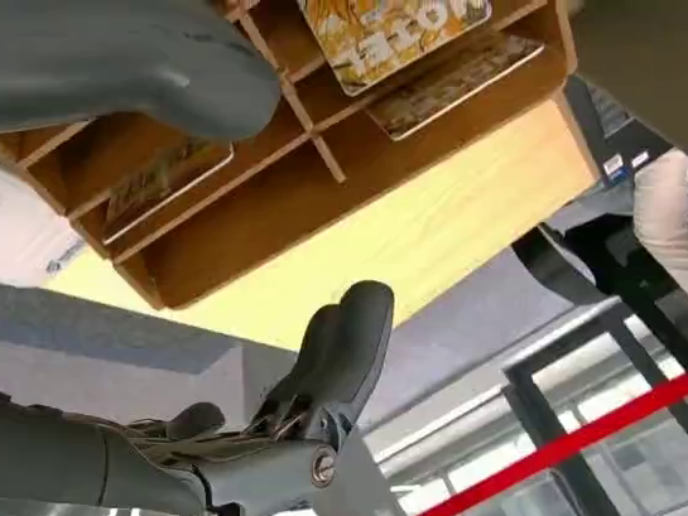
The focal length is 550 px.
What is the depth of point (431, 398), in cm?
343.0
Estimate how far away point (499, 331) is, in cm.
293.3
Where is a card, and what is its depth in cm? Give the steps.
Location: (415, 104)
Endpoints: (379, 126), (523, 39)
Size in pixels = √((523 - 379)² + (126 - 39)²) = 168 px
True size ≈ 6.3 cm
Depth = focal length × true size / size in pixels = 550 × 6.3 / 168 = 20.6 cm
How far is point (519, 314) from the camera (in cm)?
284.7
